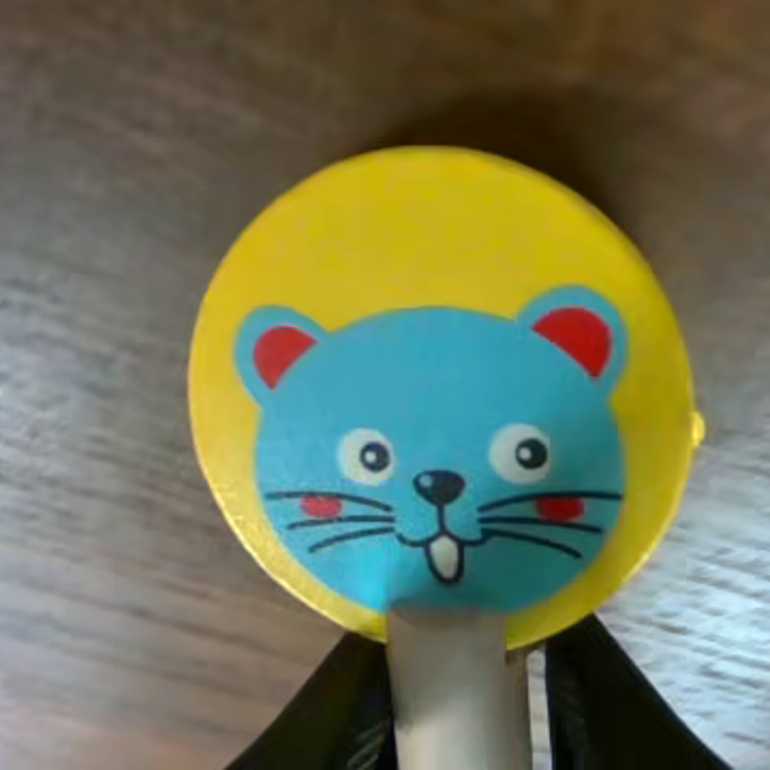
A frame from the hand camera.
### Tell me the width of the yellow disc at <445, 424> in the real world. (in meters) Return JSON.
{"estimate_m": 0.048}

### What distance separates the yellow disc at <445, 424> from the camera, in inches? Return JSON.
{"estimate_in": 2.6}

